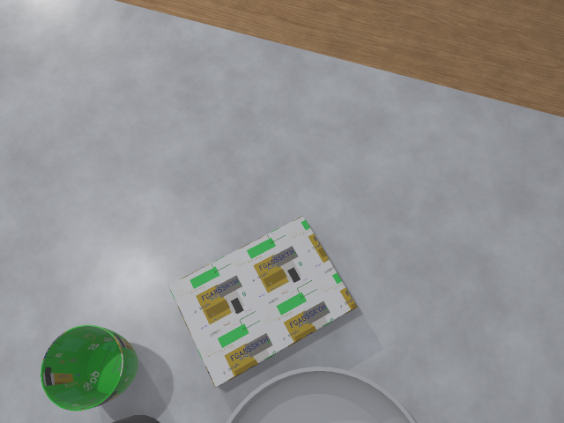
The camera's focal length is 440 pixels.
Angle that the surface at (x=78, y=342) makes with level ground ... 83°
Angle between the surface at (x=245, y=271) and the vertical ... 90°
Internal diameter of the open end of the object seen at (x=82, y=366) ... 8 cm
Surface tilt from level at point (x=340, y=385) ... 40°
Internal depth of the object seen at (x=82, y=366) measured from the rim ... 8 cm
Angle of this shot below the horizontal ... 71°
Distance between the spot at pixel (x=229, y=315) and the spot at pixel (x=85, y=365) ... 18 cm
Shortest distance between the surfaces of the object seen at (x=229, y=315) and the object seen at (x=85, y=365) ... 6 cm
